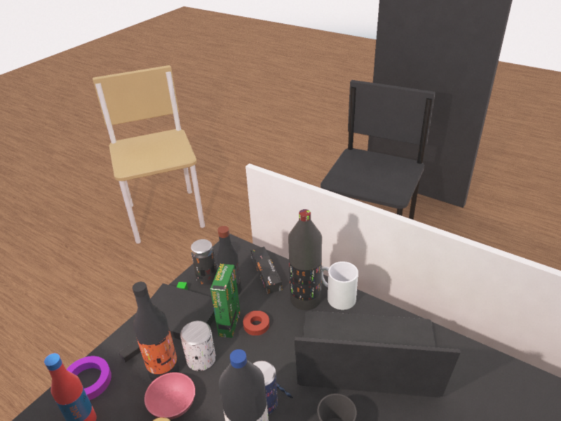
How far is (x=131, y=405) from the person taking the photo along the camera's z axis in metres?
1.195

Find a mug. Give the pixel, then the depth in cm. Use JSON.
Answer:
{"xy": [341, 290], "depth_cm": 136.0}

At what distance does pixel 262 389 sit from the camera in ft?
3.136

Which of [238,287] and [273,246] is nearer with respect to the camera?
[238,287]

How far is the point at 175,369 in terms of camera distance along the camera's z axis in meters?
1.243

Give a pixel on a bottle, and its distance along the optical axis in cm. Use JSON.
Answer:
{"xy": [305, 262], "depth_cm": 129.8}

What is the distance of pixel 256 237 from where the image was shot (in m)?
1.846

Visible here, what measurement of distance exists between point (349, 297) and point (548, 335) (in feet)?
1.735

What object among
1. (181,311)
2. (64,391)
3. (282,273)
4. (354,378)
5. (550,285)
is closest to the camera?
(64,391)

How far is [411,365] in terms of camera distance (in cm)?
108.5

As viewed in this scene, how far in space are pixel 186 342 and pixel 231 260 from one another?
26.6cm

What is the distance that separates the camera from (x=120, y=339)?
135.3cm

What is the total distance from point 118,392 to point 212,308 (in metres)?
0.315

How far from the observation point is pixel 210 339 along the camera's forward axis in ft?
4.028

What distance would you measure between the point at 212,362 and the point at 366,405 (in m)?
0.390

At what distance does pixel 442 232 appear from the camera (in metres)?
1.368

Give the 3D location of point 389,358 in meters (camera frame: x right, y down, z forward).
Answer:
(0.233, 0.316, 1.074)

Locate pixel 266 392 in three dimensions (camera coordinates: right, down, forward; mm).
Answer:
(-30, 400, 1107)

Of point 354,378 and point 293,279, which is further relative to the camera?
point 293,279
